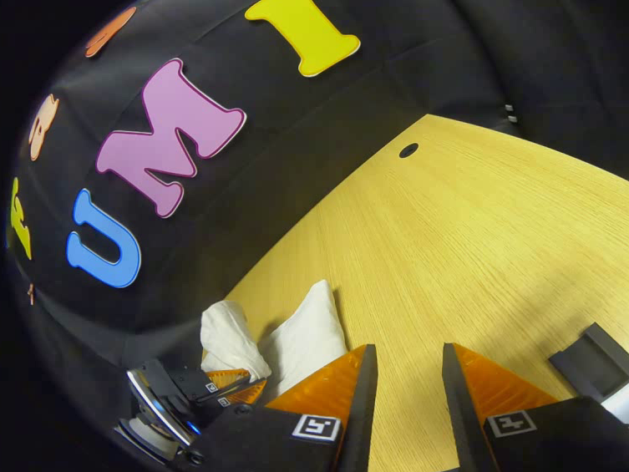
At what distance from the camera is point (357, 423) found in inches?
3.00

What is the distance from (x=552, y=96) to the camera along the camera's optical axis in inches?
17.68

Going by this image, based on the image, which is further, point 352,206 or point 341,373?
point 352,206

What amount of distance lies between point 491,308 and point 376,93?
69.9 cm

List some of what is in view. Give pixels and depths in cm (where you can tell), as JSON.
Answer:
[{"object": "black cloth wall", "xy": [535, 51], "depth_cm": 37.7}, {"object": "trousers", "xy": [306, 332]}, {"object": "table", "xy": [502, 245], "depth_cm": 26.5}]

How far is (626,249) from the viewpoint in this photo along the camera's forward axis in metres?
0.122

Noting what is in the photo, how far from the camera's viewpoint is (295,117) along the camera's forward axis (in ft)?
2.123

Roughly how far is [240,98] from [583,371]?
78.6 cm

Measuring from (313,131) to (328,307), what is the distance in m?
0.532

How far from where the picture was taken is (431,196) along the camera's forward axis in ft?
1.465

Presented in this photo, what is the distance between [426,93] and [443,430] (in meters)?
0.914

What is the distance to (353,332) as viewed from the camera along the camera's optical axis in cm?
37.9

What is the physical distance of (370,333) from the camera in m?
0.350

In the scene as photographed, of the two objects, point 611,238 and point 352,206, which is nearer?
point 611,238

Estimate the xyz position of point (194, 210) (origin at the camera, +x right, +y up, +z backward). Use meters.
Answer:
(-0.358, 0.080, -0.727)

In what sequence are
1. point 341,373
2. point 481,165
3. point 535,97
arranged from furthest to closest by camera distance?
point 535,97
point 481,165
point 341,373

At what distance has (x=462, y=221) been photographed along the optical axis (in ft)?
1.136

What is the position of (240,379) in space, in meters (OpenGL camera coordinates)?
(-0.153, -0.274, -0.400)
